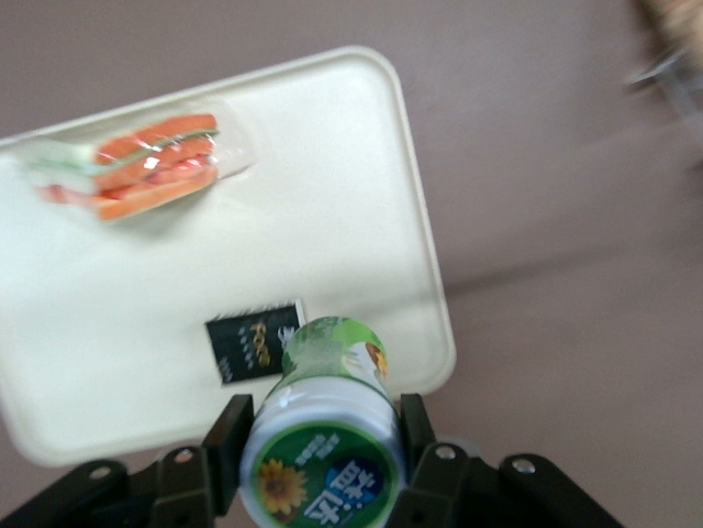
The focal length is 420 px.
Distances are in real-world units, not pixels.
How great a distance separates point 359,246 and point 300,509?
0.220 m

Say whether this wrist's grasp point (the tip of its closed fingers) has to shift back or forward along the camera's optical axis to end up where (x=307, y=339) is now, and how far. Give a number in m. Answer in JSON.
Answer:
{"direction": "forward", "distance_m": 0.036}

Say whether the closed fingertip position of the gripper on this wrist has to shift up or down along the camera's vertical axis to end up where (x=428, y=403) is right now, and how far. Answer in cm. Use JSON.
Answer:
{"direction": "down", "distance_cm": 6.3}

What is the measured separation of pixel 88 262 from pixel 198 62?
18.3 cm

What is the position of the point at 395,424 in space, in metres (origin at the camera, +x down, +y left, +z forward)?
(0.051, -0.013, 0.136)

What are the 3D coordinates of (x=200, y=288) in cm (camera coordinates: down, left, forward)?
(2.0, 12.7, 34.3)

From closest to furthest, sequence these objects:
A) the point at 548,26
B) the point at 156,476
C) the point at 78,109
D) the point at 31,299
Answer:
the point at 156,476
the point at 548,26
the point at 78,109
the point at 31,299

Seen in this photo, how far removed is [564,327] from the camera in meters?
0.340

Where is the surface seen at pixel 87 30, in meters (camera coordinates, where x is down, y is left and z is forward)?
(-0.176, 0.202, 0.315)

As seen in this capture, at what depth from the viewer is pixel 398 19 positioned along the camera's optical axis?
307 millimetres

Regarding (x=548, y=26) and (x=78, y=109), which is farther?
(x=78, y=109)

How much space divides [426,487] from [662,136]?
0.339 meters

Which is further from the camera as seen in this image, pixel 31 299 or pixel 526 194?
pixel 31 299

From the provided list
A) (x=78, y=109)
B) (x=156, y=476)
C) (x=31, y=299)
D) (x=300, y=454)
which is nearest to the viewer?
(x=156, y=476)

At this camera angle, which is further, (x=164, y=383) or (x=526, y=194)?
(x=164, y=383)

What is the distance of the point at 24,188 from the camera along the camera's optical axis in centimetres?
33.5

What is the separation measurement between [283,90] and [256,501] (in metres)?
0.275

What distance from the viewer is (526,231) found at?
12.93 inches

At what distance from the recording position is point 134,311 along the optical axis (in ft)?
1.143

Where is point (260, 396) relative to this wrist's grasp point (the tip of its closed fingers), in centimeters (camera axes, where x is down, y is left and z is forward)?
(5.6, 7.0, 19.6)

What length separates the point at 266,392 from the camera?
0.350 metres

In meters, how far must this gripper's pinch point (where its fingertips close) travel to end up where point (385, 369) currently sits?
0.056

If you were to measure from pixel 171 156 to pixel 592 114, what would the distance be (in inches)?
11.93

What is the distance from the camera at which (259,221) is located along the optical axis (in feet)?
1.091

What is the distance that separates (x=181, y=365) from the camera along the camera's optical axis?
0.355 meters

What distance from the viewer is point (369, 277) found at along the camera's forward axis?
337mm
